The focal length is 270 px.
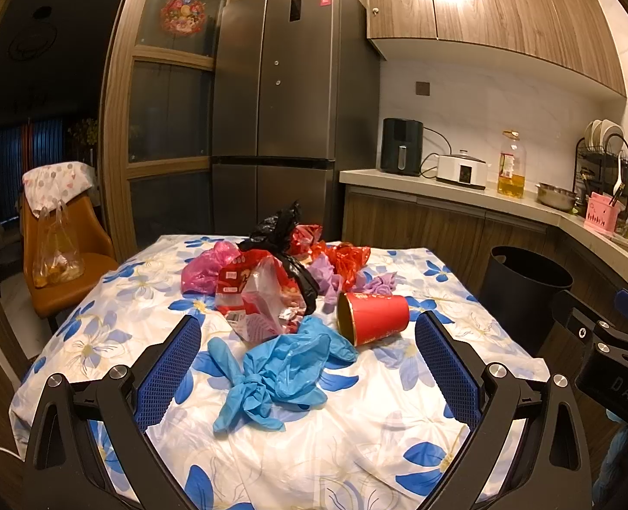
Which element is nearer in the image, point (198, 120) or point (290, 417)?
point (290, 417)

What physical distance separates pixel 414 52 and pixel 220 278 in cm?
152.4

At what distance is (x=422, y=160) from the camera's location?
135.3 cm

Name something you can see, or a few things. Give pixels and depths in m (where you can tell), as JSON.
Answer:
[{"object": "fridge", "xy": [290, 120], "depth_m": 0.996}, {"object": "red paper cup", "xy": [374, 319], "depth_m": 0.309}, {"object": "red-and-clear snack bag", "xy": [264, 302]}, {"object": "floral tablecloth", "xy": [312, 453], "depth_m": 0.189}, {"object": "black bag", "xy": [281, 232], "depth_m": 0.374}, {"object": "orange chair", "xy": [98, 265], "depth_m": 0.825}]

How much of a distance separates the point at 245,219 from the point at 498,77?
1.684 metres

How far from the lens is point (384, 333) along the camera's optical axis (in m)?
0.316

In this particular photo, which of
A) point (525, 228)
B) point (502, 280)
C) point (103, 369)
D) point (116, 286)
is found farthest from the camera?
point (525, 228)

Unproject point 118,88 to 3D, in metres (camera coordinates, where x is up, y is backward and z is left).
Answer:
(0.713, -0.731, 0.852)

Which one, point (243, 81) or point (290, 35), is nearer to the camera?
point (290, 35)

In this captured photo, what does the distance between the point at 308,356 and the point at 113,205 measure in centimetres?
114.7

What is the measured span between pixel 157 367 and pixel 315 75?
3.612 feet

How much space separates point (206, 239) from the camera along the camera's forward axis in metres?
0.650

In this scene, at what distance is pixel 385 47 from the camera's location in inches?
42.48

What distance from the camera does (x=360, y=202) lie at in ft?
3.645

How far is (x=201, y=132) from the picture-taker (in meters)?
1.277

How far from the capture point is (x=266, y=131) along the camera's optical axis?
3.499 feet

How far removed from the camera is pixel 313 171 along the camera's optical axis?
3.379 feet

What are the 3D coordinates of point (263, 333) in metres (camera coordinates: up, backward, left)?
(-0.085, -0.275, 0.054)
